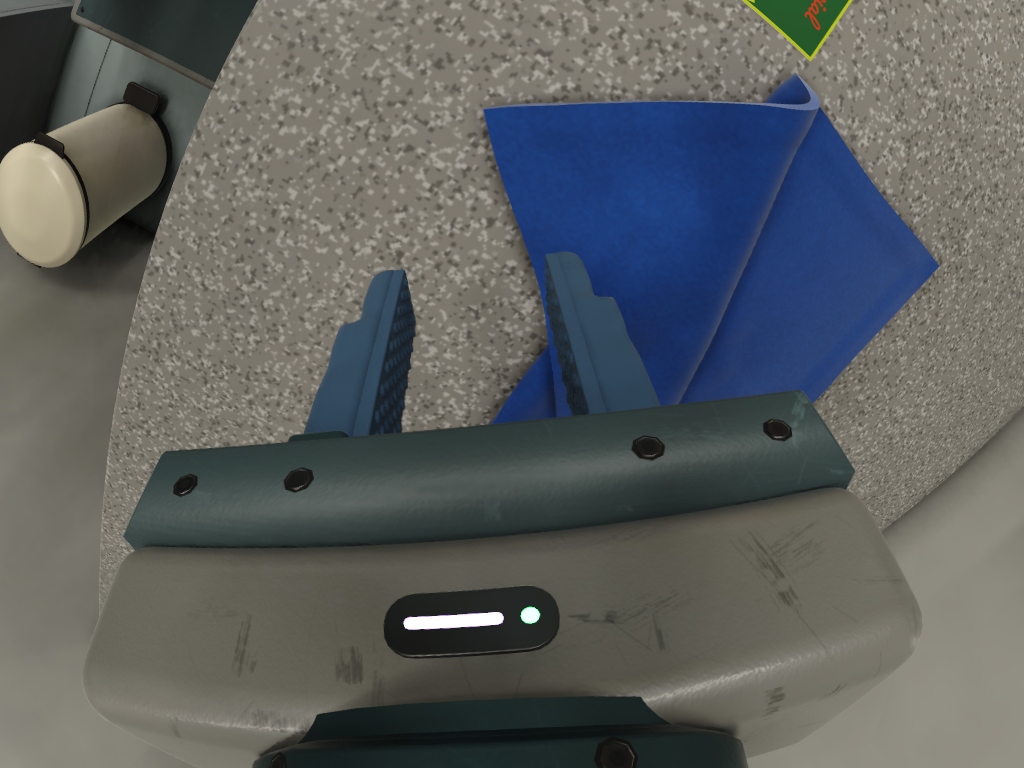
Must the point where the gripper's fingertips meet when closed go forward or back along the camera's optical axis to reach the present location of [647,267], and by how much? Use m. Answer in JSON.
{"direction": "forward", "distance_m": 0.061}

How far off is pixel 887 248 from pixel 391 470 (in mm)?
286

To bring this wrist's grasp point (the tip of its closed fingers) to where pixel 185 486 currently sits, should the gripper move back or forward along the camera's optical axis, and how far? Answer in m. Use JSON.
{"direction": "back", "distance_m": 0.089}

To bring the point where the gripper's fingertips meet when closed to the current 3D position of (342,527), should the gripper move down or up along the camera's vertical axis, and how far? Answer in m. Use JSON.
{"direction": "down", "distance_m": 0.048}

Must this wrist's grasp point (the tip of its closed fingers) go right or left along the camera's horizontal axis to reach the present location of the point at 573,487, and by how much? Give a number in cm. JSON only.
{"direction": "right", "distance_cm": 1.8}

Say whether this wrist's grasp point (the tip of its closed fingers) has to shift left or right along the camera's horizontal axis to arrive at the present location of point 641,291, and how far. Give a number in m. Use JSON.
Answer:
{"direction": "right", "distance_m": 0.067}

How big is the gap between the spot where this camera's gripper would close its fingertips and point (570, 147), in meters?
0.084

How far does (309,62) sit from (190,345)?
159 millimetres

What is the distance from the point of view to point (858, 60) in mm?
176

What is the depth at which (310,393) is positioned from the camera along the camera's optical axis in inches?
10.79

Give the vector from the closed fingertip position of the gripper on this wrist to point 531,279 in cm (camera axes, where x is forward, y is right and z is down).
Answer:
(8.1, 1.9, -1.9)

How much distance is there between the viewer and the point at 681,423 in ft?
0.249

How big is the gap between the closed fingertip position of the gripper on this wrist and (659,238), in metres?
0.097

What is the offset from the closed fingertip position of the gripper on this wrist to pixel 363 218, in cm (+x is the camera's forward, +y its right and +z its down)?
(5.6, -5.4, -4.2)

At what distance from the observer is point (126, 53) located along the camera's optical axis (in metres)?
0.793

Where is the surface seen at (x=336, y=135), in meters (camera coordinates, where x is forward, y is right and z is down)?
(0.193, -0.071, -0.101)

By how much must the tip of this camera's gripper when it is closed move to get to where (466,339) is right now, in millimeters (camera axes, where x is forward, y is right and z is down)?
(99, -12, 7)

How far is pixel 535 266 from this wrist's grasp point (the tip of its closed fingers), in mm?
78

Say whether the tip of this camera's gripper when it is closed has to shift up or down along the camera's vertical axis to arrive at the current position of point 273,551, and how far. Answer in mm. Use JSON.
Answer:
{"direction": "down", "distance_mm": 51}

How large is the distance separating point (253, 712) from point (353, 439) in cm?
4.3
